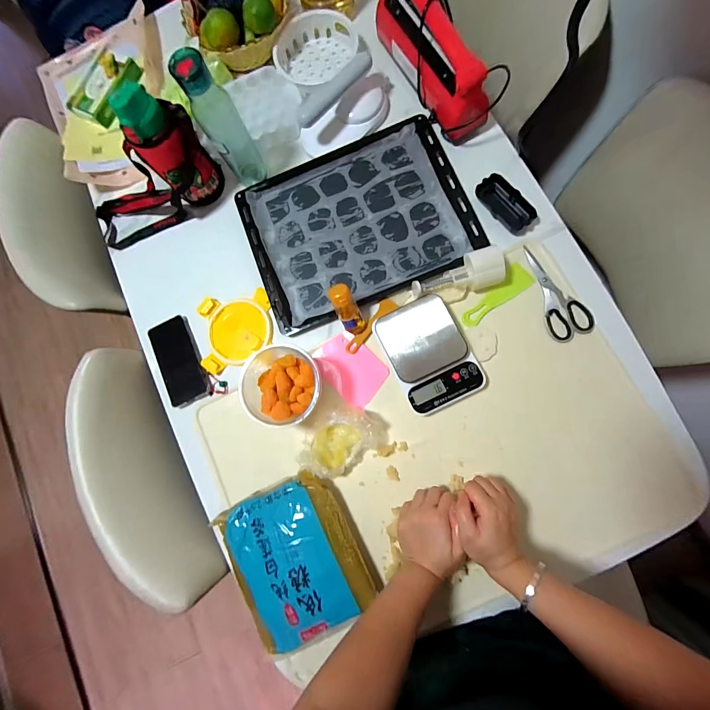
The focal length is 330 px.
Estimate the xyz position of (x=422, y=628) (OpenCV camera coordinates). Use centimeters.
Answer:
(10.1, 40.3, 49.7)

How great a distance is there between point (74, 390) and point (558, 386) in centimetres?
80.4

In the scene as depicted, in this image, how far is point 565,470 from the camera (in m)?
0.536

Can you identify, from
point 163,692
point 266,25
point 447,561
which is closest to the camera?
point 447,561

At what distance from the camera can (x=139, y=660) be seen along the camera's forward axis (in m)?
1.203

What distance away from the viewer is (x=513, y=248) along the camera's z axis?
1.923ft

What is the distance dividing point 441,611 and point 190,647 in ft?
4.207

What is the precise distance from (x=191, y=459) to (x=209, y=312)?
267 mm

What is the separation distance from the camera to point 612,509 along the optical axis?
0.518 meters

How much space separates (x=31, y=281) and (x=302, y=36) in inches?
27.60

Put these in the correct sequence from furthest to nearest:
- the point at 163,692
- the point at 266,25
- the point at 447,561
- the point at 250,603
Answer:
the point at 163,692
the point at 266,25
the point at 250,603
the point at 447,561

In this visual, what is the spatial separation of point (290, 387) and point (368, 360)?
0.487 feet

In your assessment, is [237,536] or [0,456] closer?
[237,536]

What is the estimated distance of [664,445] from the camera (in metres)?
0.516

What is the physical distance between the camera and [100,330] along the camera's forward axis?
4.850 feet

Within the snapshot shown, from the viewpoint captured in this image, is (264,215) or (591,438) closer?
(591,438)

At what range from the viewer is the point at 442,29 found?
515mm

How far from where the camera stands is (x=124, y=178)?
2.290ft

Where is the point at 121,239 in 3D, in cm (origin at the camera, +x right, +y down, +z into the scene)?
(-48.2, -23.9, 68.4)

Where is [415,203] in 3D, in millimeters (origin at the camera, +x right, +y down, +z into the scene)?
(112, -281, 616)

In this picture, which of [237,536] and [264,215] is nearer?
[237,536]

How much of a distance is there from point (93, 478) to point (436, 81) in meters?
0.887

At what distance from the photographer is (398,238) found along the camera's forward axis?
61.0 cm
